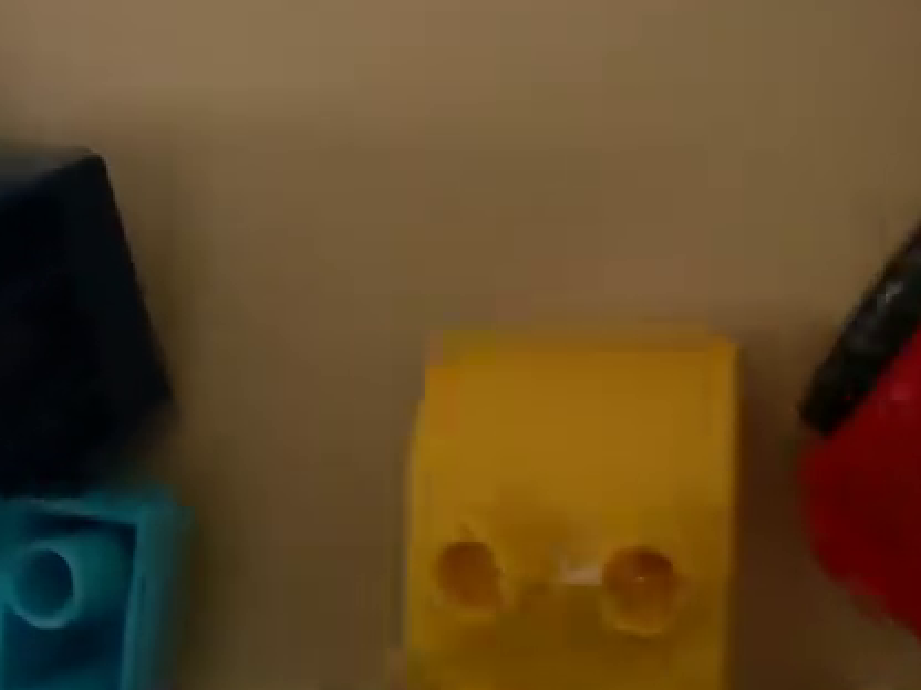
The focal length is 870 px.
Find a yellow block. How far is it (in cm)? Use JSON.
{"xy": [572, 677], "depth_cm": 8.2}
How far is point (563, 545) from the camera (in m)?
0.082
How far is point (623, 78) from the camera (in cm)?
10.0
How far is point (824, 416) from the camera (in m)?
0.092
